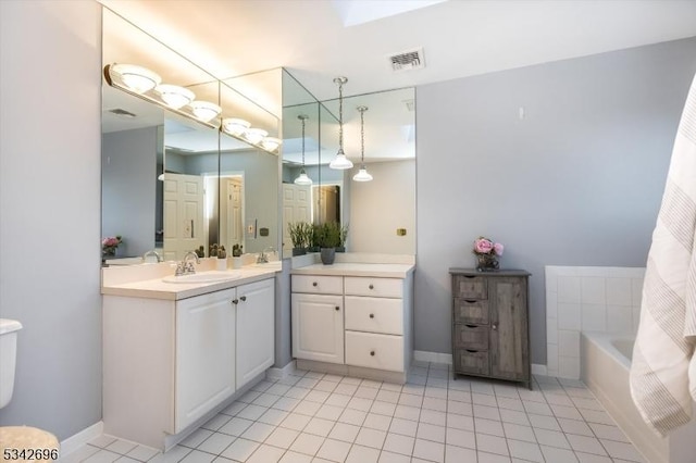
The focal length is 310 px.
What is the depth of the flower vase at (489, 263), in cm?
250.6
